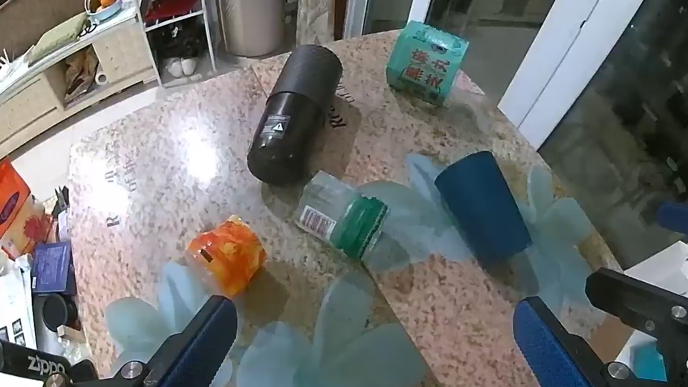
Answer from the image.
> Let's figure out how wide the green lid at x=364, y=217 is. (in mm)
31 millimeters
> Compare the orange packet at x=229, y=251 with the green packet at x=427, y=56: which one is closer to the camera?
The orange packet
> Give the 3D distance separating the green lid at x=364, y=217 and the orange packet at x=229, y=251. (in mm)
124 millimeters
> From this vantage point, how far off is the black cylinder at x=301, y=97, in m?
0.346 meters
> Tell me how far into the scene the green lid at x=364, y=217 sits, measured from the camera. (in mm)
299 millimeters
